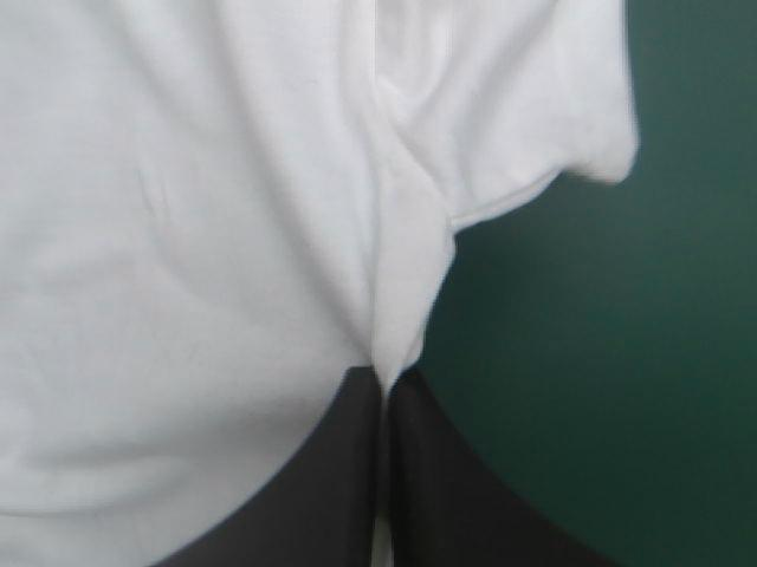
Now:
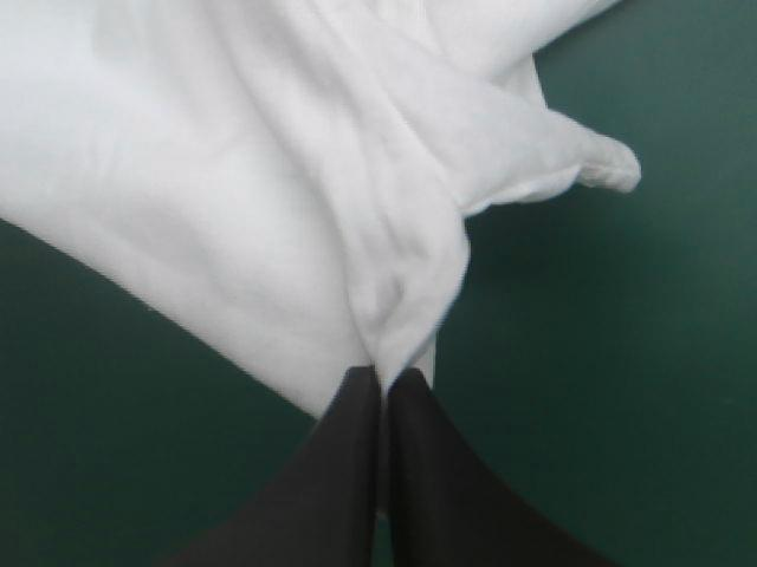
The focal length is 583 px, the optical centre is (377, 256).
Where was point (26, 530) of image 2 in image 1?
out of view
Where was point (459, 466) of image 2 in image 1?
on the gripper
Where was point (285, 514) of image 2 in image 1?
on the gripper
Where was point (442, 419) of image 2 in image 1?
on the gripper
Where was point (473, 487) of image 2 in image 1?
on the gripper
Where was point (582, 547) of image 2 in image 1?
on the gripper
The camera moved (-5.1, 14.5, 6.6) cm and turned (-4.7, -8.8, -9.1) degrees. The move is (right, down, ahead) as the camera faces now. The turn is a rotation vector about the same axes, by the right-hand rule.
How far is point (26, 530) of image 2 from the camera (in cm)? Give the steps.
Match in image 1: out of view, so can't triangulate
Depth by eye ~ 27.1 cm
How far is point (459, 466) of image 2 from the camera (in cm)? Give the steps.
Match in image 1: it moves with the camera, so can't triangulate
Depth by eye ~ 8.2 cm
